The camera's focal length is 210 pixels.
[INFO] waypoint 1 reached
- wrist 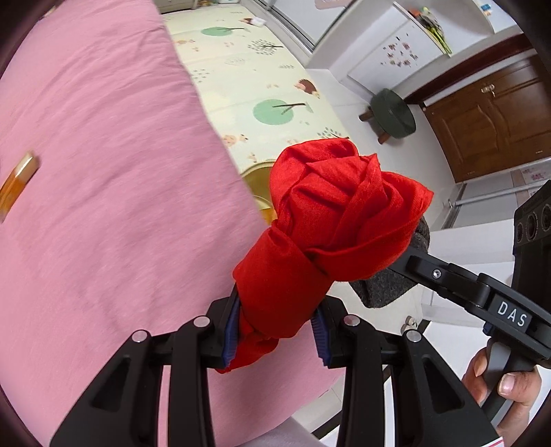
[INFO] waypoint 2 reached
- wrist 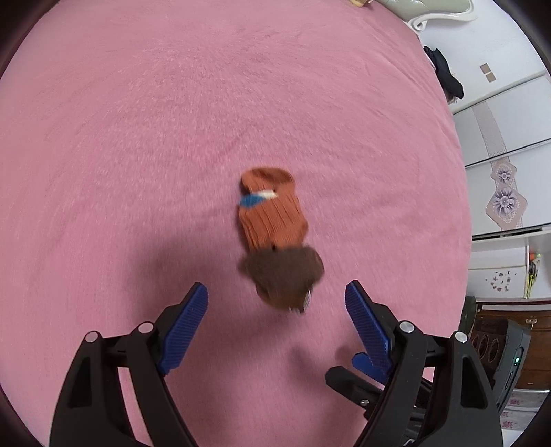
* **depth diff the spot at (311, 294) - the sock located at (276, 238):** 4.9 cm
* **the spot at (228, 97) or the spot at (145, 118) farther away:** the spot at (228, 97)
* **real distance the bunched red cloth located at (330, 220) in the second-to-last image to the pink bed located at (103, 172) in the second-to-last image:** 25.3 cm
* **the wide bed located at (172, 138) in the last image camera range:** 16.3 cm
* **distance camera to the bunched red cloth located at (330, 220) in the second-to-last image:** 7.2 cm
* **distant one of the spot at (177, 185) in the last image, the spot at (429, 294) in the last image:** the spot at (429, 294) in the last image
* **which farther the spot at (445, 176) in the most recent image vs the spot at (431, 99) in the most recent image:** the spot at (431, 99) in the most recent image
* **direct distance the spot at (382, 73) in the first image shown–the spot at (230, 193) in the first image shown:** 134.0 cm
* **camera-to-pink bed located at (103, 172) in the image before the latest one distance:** 17.8 cm
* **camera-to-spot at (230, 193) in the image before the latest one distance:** 24.1 cm
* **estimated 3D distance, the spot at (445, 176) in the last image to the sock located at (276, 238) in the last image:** 43.1 cm
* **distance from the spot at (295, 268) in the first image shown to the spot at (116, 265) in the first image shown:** 20.3 cm
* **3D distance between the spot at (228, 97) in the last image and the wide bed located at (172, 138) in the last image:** 7.5 cm
